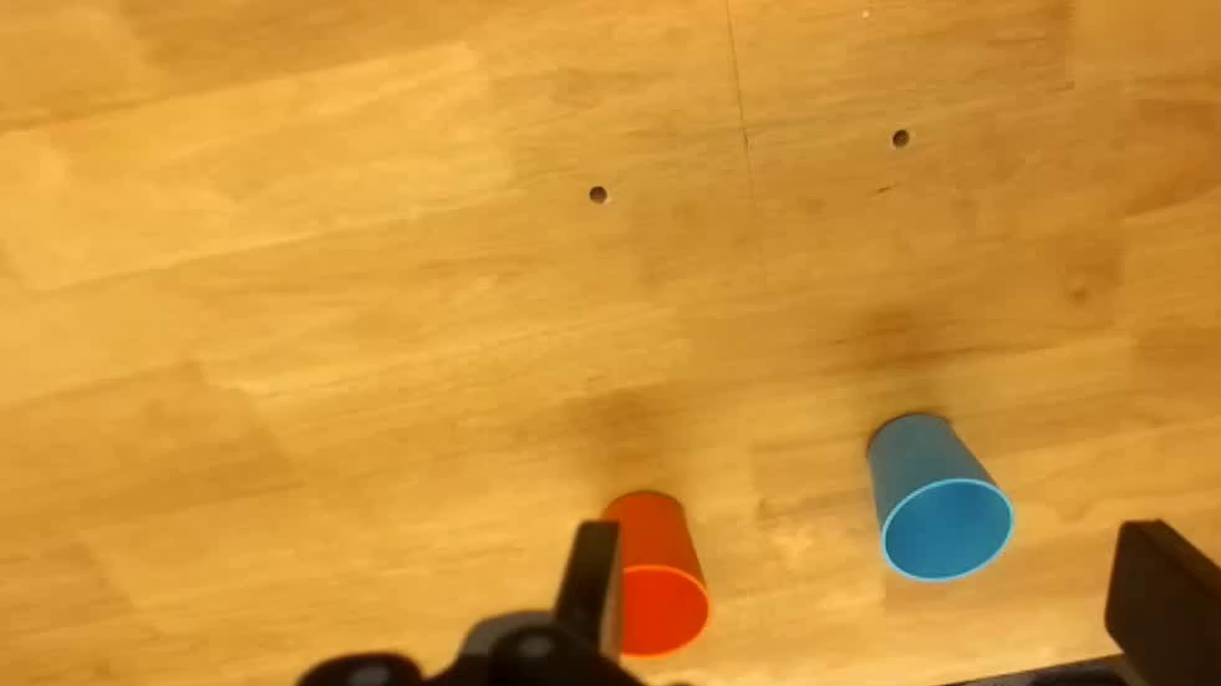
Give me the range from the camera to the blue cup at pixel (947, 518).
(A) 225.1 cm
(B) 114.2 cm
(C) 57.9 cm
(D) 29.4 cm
C
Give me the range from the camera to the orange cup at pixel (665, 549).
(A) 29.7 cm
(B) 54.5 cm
B
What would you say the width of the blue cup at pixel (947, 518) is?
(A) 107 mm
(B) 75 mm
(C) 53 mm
B
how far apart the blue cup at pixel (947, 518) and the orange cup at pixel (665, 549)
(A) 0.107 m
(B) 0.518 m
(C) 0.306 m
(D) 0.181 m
D
